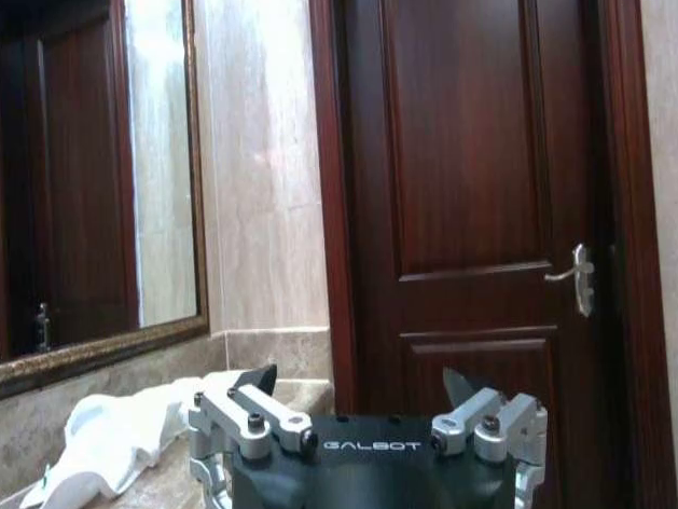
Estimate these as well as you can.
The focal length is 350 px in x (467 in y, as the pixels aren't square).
**What is the depth separation between point column 396, row 79 and point column 37, row 156, the farther of the two in centimeters?**
About 48.2 cm further away.

**How far away does point column 470, row 272 sit from the point where this was shot in centimeters?**
Around 103.7 cm.

**Measure point column 454, row 245 to point column 93, row 137, straight line. Measure in centimeters.**
Roughly 149.8 cm.

**How do point column 93, row 137 and point column 454, row 245 compare, which is closer to the camera?**
Point column 454, row 245 is nearer the lens.

**Any idea how far point column 203, row 196 is from point column 37, row 156 in centimeters?**
Best guess: 108.7 cm.

**Determine the distance from point column 396, row 79 to point column 537, row 327. Measure in centimeters.**
I'd say 69.7 cm.

